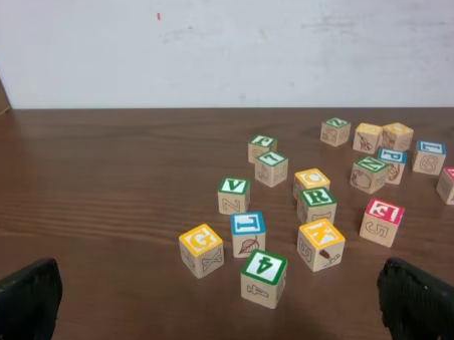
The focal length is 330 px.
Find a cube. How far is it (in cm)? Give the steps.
Location: (264, 272)
Edge pixels: (255, 302), (271, 252)
Apparent size = sqrt((271 - 255)**2 + (302 - 252)**2) = 52 px
Actual size ~ 4.2 cm
Depth = focal length * actual size / apparent size = 330 * 4.2 / 52 = 26.7 cm
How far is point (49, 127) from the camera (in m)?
0.595
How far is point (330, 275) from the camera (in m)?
0.287
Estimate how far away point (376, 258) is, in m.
0.299
